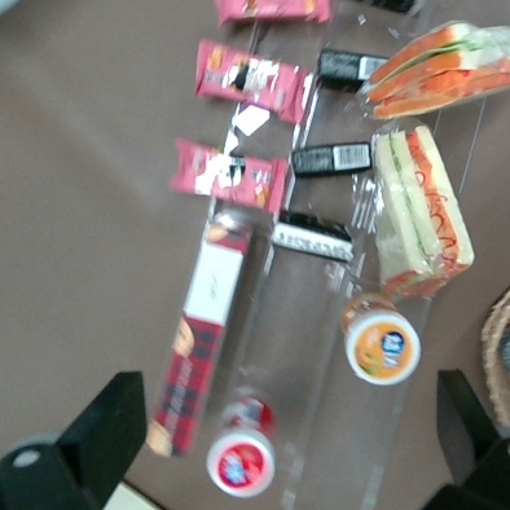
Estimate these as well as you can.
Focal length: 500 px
[request] In the wrist camera image, what side-to-side and up-down translation aligns the tool tip with the red-lidded cup located at <240, 462>? (Unit: centimetres) Use signs: + is left and down.
[reply] +6.8, +21.1
[request] What's the spacing between the jaw tips and the orange-lidded cup located at <382, 338>? (Unit: centimetres)
[reply] 23.1
[request] how far in front of the tool tip is the red-lidded cup located at <240, 462>, along the approach
(Unit: centimetres)
[reply] 25.9
